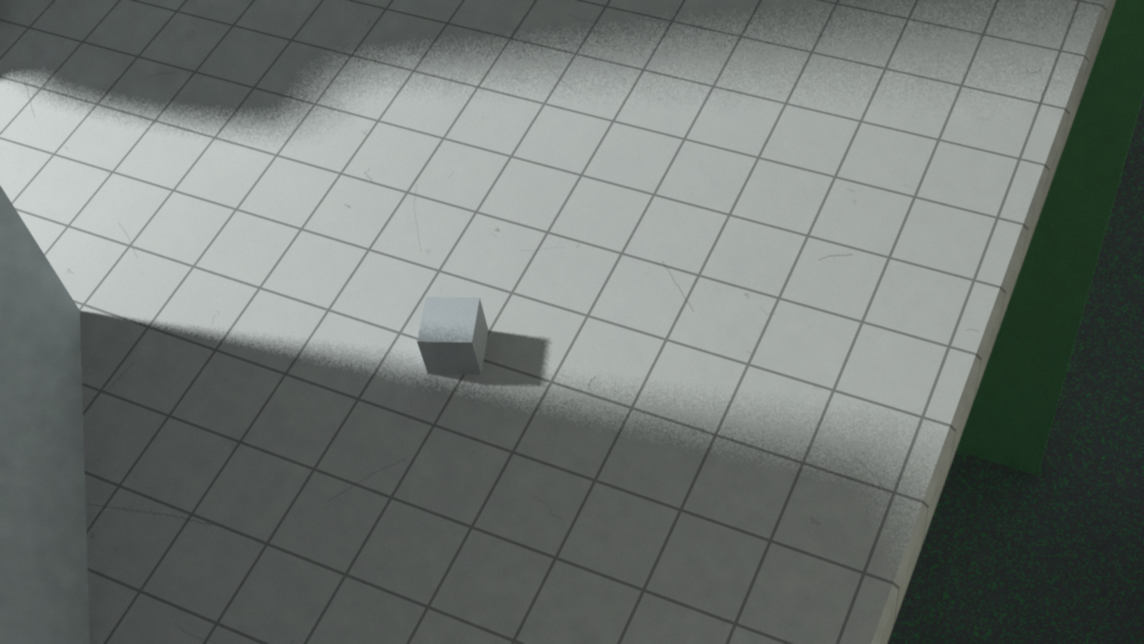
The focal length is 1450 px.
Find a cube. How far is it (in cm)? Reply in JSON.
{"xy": [453, 335], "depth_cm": 48.2}
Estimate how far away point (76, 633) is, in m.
0.440
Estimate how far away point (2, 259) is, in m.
0.461
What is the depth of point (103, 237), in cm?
55.3
